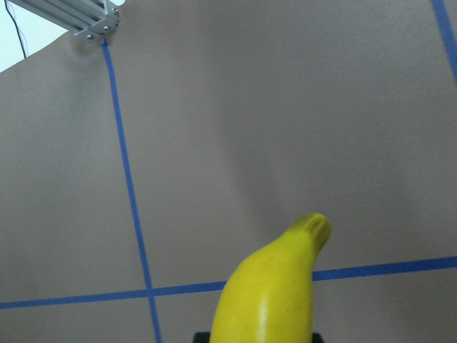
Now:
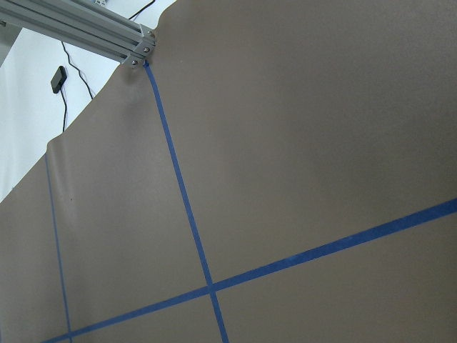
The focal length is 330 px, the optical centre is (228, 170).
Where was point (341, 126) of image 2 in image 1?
[377, 133]
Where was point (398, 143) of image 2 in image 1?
[437, 156]
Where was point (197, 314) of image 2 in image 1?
[199, 309]
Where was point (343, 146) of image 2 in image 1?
[378, 153]
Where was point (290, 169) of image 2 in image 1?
[315, 171]
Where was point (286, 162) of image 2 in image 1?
[312, 163]
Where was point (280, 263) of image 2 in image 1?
hidden
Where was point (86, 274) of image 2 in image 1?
[59, 260]
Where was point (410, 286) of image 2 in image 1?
[435, 295]
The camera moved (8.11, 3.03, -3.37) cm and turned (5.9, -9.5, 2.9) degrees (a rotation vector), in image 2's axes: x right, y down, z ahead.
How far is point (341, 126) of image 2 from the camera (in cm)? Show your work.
Match in image 1: (377, 133)
Lens distortion: small
Without the rotation = (377, 133) rotated by (-5.9, 9.5, -2.9) degrees = (446, 156)
Parallax in x = 446 - 341 = 105 px
Pixels from centre = 446 - 228 = 218 px
Depth = (focal length * move right - pixels from centre * move ahead) / parallax = (330 * 8.11 - 218 * (-3.37)) / 105 = (2676.3 - (-734.66)) / 105 = 3410.96 / 105 = 32.5 cm
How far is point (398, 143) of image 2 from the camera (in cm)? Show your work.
Match in image 1: (437, 156)
Lens distortion: small
Without the rotation = (437, 156) rotated by (-5.9, 9.5, -2.9) degrees = (523, 177)
Parallax in x = 523 - 398 = 125 px
Pixels from centre = 523 - 228 = 295 px
Depth = (focal length * move right - pixels from centre * move ahead) / parallax = (330 * 8.11 - 295 * (-3.37)) / 125 = (2676.3 - (-994.15)) / 125 = 3670.45 / 125 = 29.4 cm
